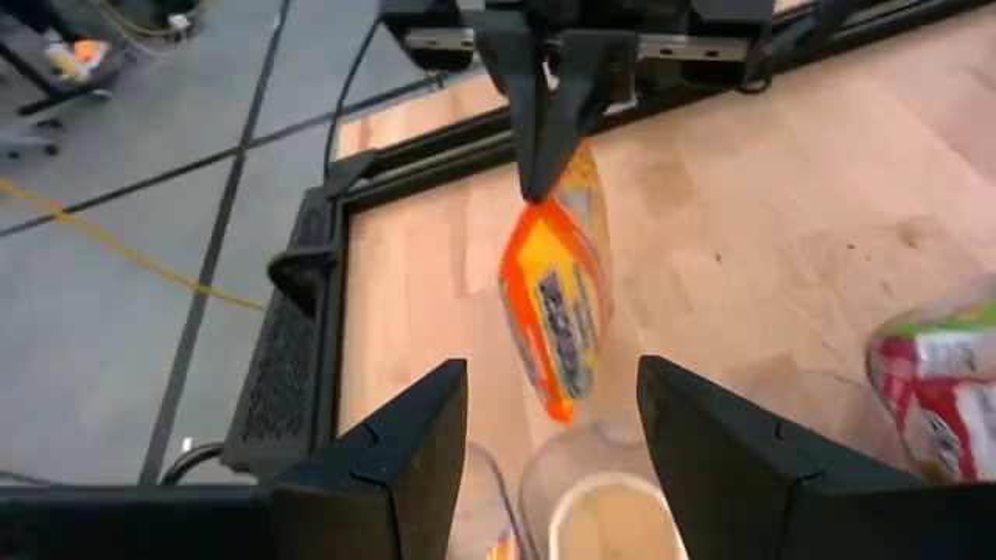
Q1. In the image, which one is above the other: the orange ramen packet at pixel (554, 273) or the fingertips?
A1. The orange ramen packet at pixel (554, 273).

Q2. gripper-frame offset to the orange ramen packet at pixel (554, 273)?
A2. 1.4 cm to the right / 2.1 cm down / 13.0 cm forward.

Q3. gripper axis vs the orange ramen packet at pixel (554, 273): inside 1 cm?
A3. Nope.

